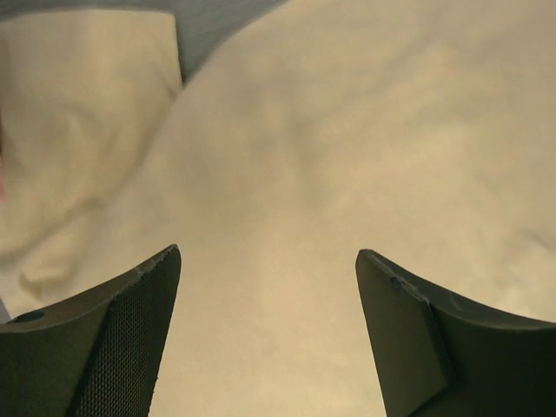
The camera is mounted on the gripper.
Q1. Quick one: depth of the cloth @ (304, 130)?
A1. around 11.2 inches

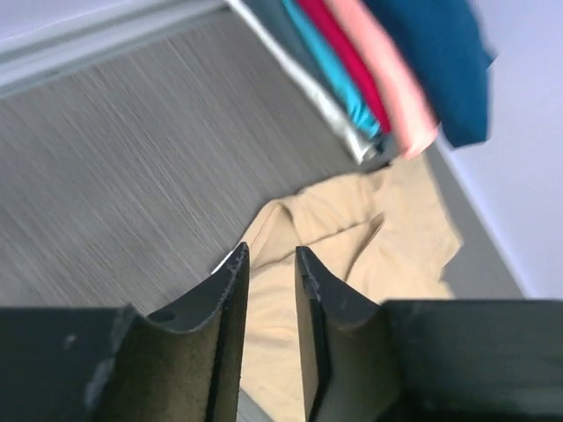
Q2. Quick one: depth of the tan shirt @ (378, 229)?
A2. around 18.4 inches

